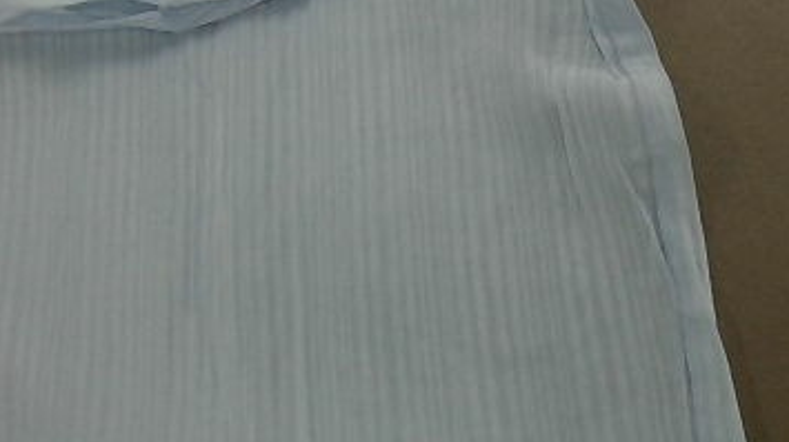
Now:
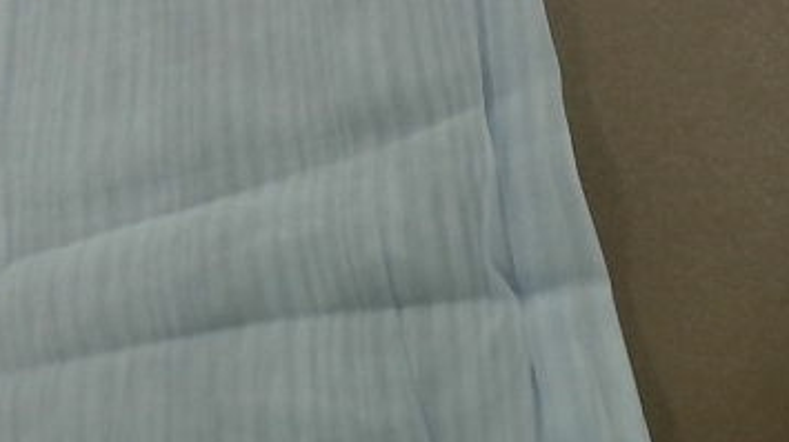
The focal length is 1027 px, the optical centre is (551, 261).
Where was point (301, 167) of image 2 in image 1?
out of view
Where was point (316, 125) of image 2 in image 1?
out of view
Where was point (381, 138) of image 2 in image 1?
out of view
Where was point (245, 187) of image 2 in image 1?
out of view
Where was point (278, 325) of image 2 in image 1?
out of view
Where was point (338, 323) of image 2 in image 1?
out of view
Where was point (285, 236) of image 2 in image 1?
out of view
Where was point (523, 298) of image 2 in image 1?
out of view
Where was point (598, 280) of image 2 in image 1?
out of view
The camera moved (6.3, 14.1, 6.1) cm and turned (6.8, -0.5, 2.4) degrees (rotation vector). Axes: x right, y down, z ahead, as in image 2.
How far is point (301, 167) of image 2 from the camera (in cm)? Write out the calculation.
Same point in image 1: out of view, so can't triangulate
Estimated depth ≈ 21.6 cm
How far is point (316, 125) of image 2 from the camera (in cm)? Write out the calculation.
Same point in image 1: out of view, so can't triangulate
Estimated depth ≈ 22.0 cm
